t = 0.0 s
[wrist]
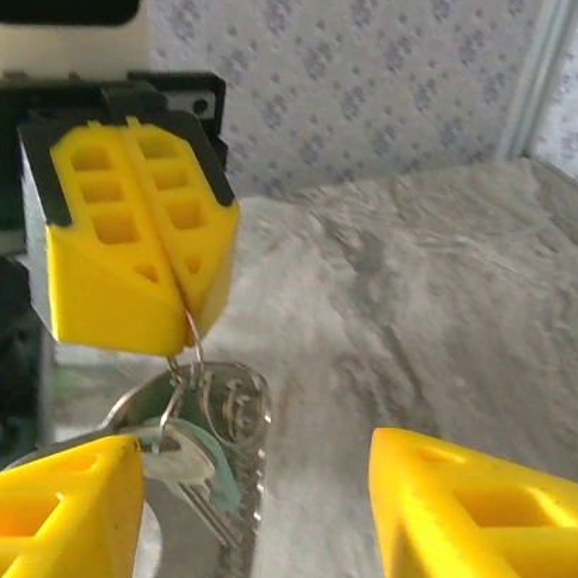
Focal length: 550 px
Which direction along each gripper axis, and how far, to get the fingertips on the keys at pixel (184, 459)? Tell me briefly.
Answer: 1.7cm to the left, 3.1cm down and 3.0cm forward in the gripper frame.
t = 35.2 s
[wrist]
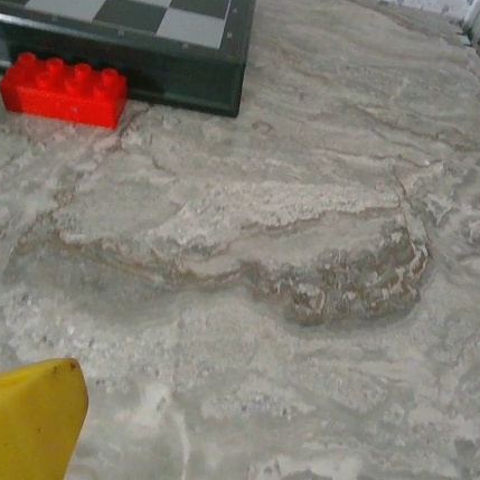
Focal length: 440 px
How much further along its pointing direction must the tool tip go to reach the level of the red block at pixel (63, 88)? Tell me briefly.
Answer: 19.5cm forward.
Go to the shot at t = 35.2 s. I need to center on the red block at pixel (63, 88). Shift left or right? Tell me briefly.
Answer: Easy: left.
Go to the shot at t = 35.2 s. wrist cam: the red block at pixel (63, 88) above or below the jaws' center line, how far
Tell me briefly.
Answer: That's 2.8cm up, gripper frame.
